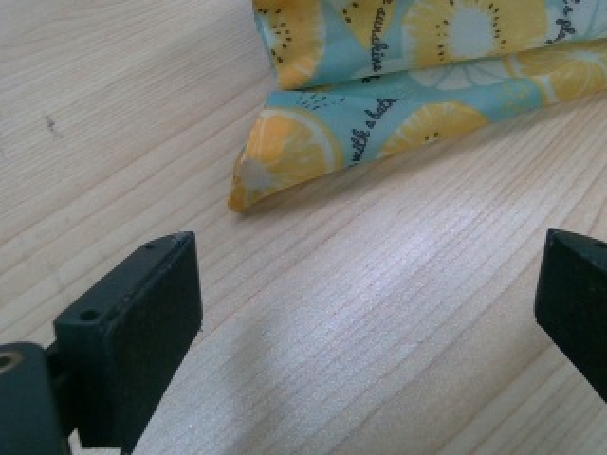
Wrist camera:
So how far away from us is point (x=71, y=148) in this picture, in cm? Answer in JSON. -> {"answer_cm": 16.8}
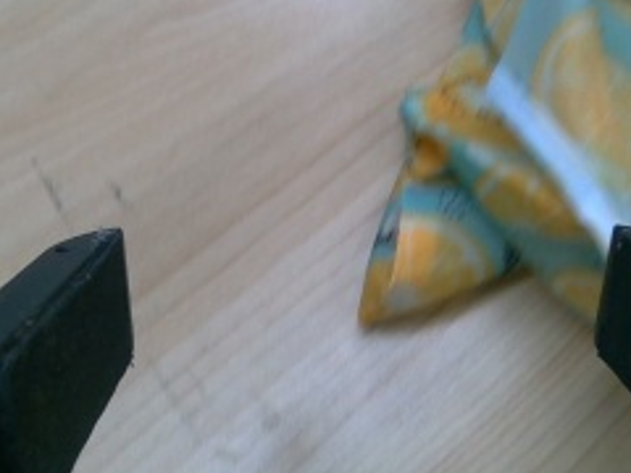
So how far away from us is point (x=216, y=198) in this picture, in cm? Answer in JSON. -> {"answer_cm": 20.6}
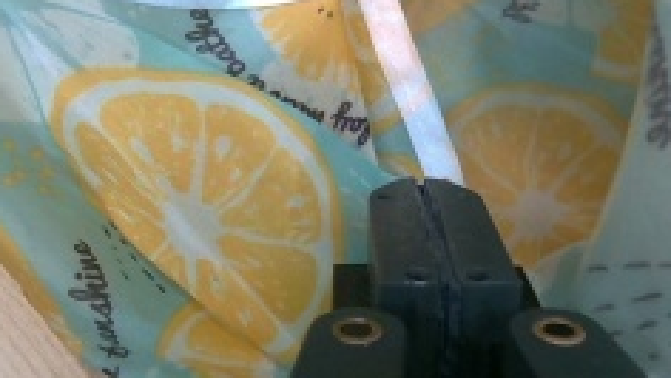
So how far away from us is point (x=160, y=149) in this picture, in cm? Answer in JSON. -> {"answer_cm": 10.3}
